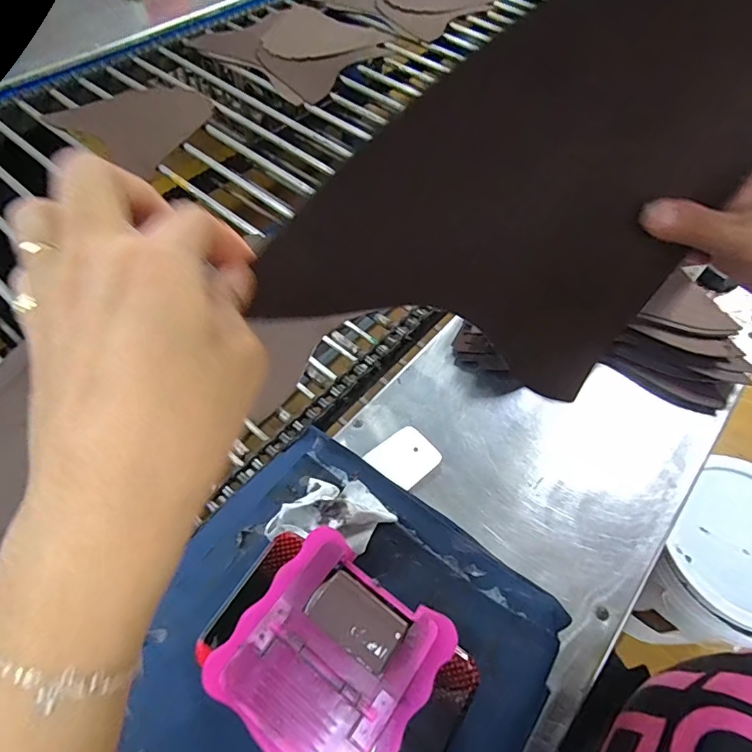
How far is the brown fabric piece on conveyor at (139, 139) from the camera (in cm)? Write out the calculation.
Edge pixels: (44, 119), (208, 119)
True size ≈ 28.2 cm
Apparent size = 208 − 44 = 164 px
Focal length ≈ 480 px
Depth = focal length × true size / apparent size = 480 × 28.2 / 164 = 82.5 cm
